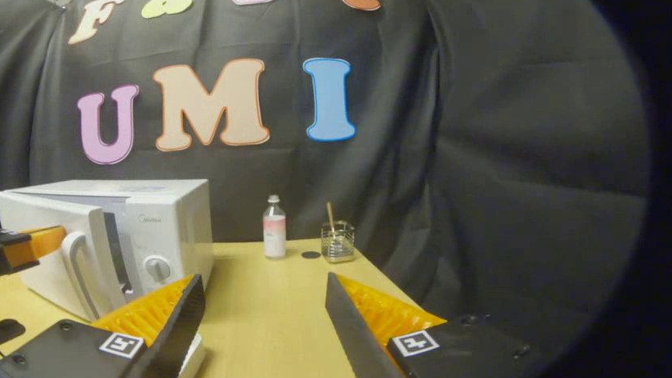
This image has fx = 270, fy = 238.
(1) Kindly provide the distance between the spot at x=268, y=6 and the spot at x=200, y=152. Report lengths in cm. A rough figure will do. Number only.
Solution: 64
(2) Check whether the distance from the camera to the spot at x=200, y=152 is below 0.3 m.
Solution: no
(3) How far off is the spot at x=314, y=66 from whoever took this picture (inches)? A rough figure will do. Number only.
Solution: 30
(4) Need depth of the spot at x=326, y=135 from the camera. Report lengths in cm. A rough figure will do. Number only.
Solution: 80
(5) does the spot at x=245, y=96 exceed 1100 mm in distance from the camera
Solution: no
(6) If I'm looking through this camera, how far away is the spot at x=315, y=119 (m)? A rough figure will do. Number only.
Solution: 0.78
